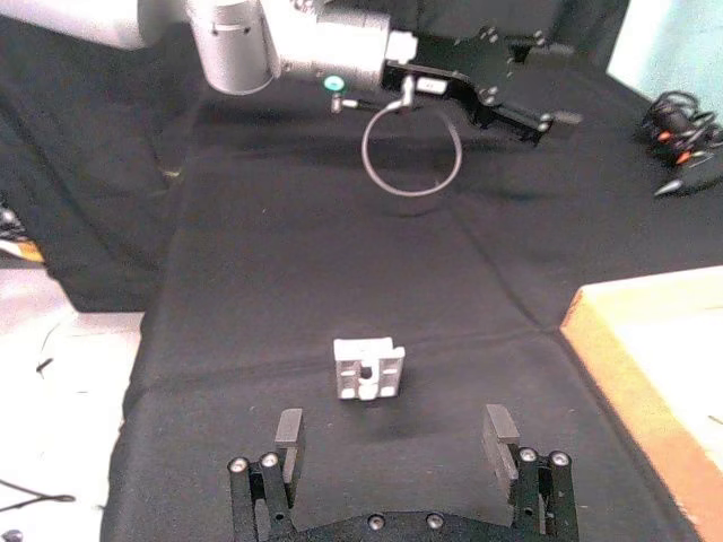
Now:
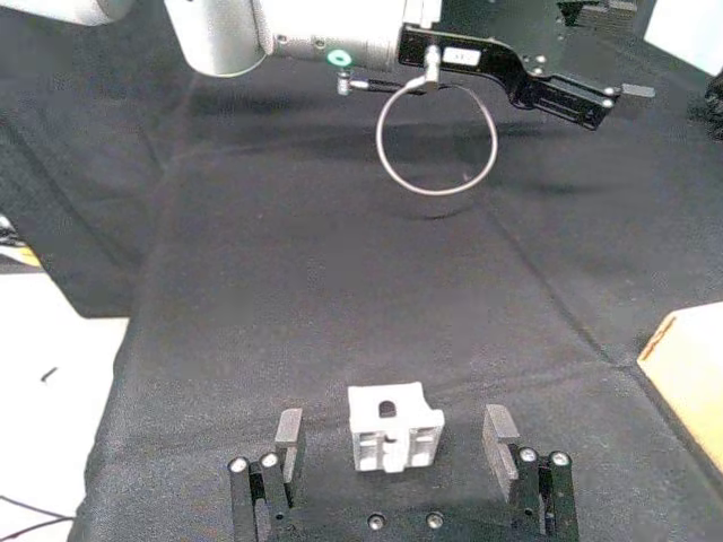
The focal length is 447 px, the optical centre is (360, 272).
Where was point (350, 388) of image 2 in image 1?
[335, 341]
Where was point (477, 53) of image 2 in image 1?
[443, 84]
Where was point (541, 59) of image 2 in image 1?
[493, 90]
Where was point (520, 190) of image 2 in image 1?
[482, 195]
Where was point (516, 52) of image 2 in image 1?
[474, 84]
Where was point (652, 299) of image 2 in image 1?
[579, 283]
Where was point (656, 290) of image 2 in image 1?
[583, 276]
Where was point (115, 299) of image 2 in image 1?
[114, 295]
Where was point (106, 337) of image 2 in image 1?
[101, 330]
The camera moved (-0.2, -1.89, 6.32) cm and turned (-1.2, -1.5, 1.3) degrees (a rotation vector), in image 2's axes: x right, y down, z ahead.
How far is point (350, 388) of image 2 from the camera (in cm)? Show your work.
In image 1: (335, 341)
Lens distortion: small
Without the rotation = (335, 341) rotated by (1.2, 1.5, -1.3) degrees = (348, 332)
Shift in y = 332 - 388 = -56 px
Pixels from centre = 332 - 272 = 60 px
Depth = (focal length * move down - pixels from centre * move ahead) / shift = (447 * (-1.89) - 60 * 6.32) / (-56) = (-844.83 - 379.2) / (-56) = -1224.03 / (-56) = 21.9 cm
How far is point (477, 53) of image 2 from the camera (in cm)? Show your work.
In image 1: (443, 84)
Lens distortion: small
Without the rotation = (443, 84) rotated by (1.2, 1.5, -1.3) degrees = (452, 70)
Shift in x = 452 - 477 = -25 px
Pixels from centre = 452 - 360 = 92 px
Depth = (focal length * move right - pixels from centre * move ahead) / shift = (447 * (-0.2) - 92 * 6.32) / (-25) = (-89.4 - 581.44) / (-25) = -670.84 / (-25) = 26.8 cm
